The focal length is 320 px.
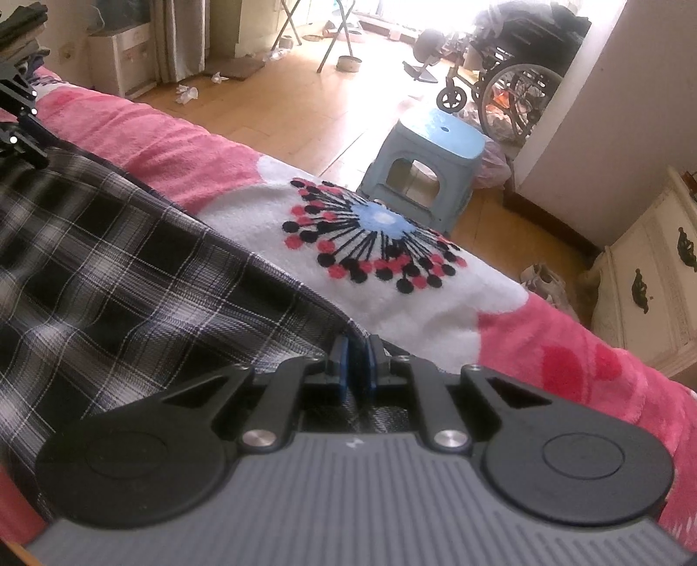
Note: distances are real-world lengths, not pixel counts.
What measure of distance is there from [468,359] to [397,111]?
1.459 m

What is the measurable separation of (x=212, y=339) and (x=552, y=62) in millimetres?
1464

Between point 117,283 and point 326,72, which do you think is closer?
point 117,283

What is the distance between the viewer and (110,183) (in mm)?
171

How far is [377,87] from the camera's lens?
1496mm

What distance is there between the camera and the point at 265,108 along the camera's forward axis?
3.874 feet

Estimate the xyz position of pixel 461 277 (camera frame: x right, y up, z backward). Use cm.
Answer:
(7.3, 0.2, -20.6)

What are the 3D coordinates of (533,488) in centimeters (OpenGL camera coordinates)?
(3.0, -3.5, -4.0)

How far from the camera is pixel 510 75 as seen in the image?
1.074 meters

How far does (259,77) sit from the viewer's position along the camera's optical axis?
1.354 metres

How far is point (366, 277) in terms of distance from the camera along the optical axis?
188 millimetres

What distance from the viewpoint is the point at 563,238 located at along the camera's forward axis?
103.7 cm

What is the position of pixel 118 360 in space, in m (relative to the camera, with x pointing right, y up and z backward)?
(-0.117, -0.040, -0.128)

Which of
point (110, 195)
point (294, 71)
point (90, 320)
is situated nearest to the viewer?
point (90, 320)

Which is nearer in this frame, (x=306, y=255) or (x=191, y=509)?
(x=191, y=509)

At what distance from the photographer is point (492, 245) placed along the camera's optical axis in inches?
37.22

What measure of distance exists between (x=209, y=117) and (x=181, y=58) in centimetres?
50.4

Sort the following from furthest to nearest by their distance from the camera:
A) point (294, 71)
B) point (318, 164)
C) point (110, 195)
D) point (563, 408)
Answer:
point (294, 71) > point (318, 164) > point (110, 195) > point (563, 408)

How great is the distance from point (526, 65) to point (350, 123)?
782 millimetres

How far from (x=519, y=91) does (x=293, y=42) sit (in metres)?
1.451

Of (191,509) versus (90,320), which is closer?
(191,509)

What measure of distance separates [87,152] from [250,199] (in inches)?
6.24

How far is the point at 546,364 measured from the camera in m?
0.181
